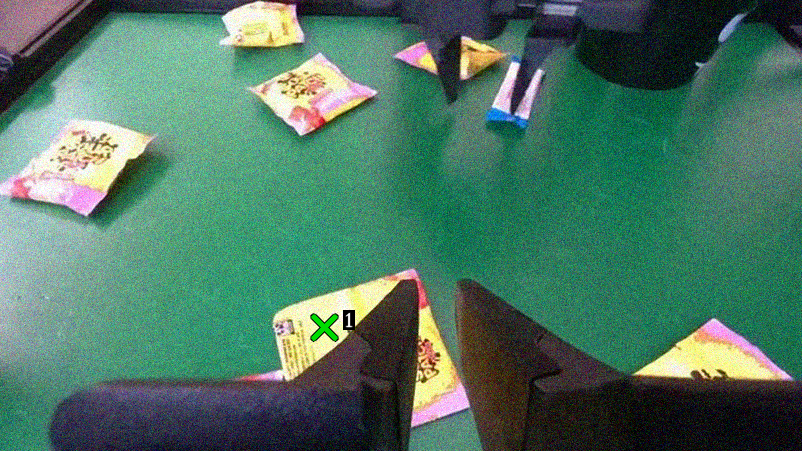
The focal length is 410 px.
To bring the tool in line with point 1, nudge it left.
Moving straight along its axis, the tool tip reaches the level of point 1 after 87 millimetres.
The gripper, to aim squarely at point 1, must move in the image down.
